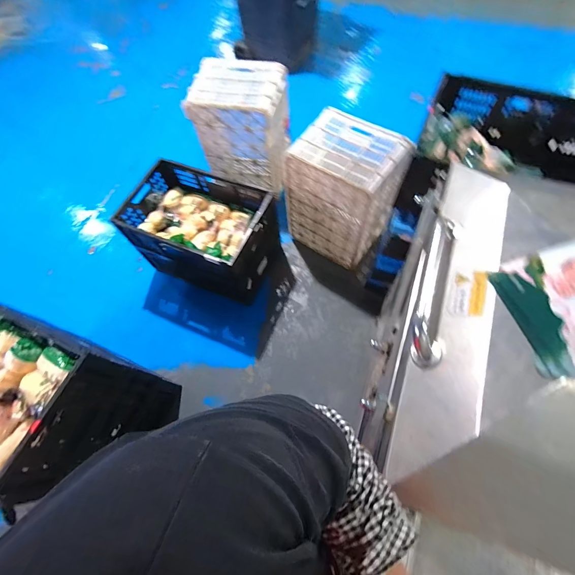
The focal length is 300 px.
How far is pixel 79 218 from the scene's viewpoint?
196.9cm

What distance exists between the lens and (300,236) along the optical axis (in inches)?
66.23

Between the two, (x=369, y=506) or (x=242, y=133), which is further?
(x=242, y=133)

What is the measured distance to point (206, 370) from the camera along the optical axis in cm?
151.6

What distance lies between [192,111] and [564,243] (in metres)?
1.478

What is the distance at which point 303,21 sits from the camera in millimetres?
2205

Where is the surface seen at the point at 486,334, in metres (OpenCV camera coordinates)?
(0.333, 0.079, 0.505)

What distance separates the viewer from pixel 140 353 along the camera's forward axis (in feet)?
5.295

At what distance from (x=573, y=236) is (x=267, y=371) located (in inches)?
47.18

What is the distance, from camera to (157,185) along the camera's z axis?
4.892 feet

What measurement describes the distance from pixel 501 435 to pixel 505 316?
189mm

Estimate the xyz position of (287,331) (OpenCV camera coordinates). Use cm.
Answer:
(-0.1, 21.9, 150.6)

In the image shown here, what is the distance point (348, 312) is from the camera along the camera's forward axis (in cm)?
156.3

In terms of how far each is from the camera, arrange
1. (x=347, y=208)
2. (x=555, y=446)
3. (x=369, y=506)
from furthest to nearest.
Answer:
(x=347, y=208)
(x=555, y=446)
(x=369, y=506)

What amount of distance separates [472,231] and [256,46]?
2.465m

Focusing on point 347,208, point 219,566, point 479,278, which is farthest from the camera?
point 347,208

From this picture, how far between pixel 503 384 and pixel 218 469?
48.0 cm

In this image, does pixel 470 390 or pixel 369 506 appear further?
pixel 470 390

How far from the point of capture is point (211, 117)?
1424 mm

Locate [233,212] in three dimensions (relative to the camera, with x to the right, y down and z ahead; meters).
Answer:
(-0.263, -0.364, 1.469)

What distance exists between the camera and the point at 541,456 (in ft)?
1.411

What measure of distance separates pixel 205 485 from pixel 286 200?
147.8 centimetres

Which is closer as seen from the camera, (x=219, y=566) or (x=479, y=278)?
(x=219, y=566)
